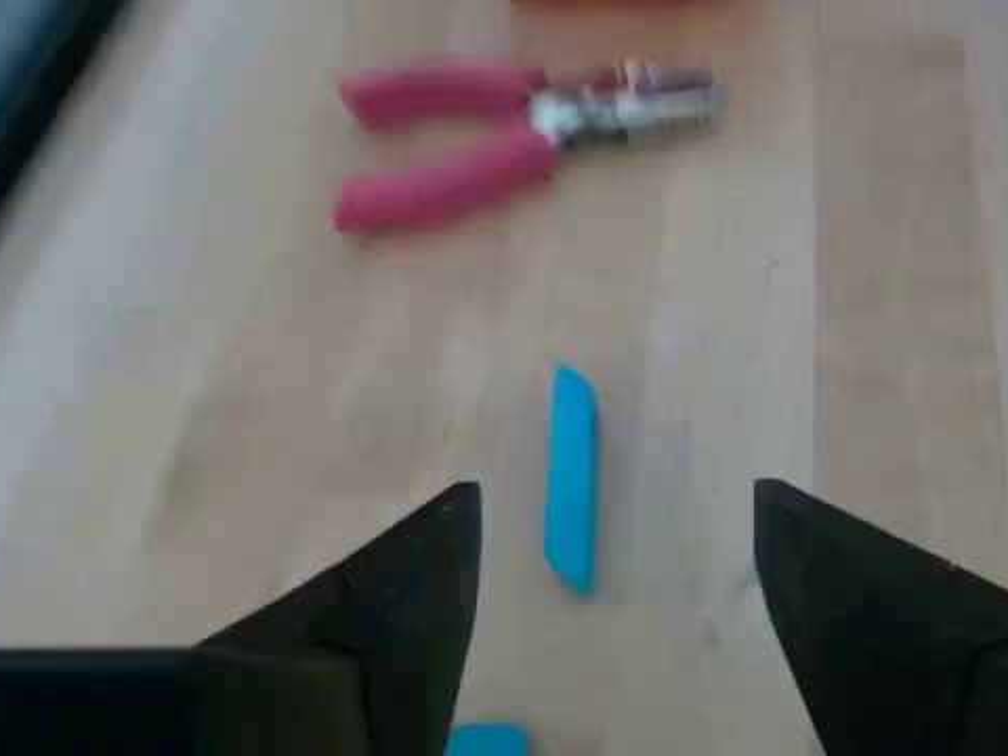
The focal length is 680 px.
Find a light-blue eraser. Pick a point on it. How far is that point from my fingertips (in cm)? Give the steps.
Where the fingertips would meet: pixel (612, 505), depth ≈ 11.0 cm
Light-blue eraser: pixel (572, 481), depth ≈ 17.6 cm
Ahead = object depth - fingertip depth = 17.6 - 11.0 = 6.6 cm
Right of the fingertips ≈ -0.4 cm
Down from the fingertips ≈ 0.5 cm
Distance = √(ahead² + right² + down²) = √(6.6² + (-0.4)² + 0.5²) = 6.6 cm
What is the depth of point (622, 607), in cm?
16.9
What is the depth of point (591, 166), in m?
0.23
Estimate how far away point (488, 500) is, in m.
0.18
